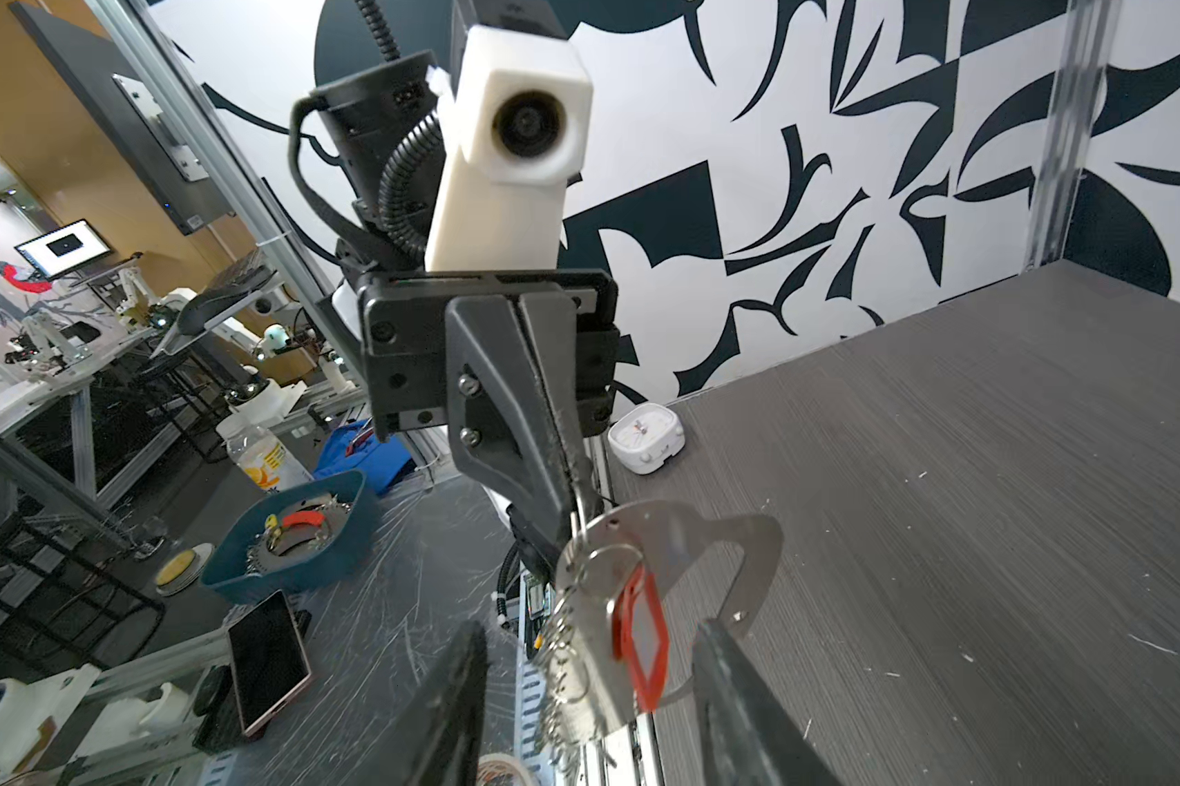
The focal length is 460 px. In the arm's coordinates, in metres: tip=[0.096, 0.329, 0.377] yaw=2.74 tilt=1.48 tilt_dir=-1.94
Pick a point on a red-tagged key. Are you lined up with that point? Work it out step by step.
Red-tagged key: at (638, 615)
Where the gripper would land if lowered straight down: (636, 729)
Gap right in the image ≈ 0.006 m
Gap up in the image ≈ 0.017 m
Image right, in the arm's axes = (cos(yaw), sin(yaw)) = (cos(2.74), sin(2.74)) = (-0.920, 0.391)
Image up, in the arm's axes = (-sin(yaw), cos(yaw)) = (-0.391, -0.920)
Move = gap right × image right + gap up × image up = 0.006 × (-0.920, 0.391) + 0.017 × (-0.391, -0.920) = (-0.012, -0.013) m
Goal = tip + move = (0.096, 0.329) + (-0.012, -0.013) = (0.084, 0.316) m
Distance to move = √((-0.012)² + (-0.013)²) = 0.018 m
Lined up (within 0.02 m)? 0.018 < 0.02, so yes
